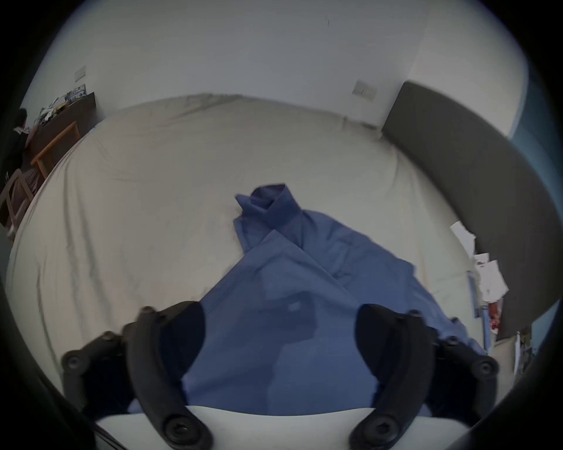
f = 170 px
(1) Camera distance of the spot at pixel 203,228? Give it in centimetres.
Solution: ~23.7 cm
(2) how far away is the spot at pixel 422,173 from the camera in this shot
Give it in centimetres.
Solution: ~68.3 cm
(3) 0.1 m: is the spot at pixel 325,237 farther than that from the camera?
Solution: Yep
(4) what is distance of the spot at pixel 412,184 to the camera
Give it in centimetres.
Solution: ~52.4 cm
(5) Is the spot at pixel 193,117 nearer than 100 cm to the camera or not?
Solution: Yep
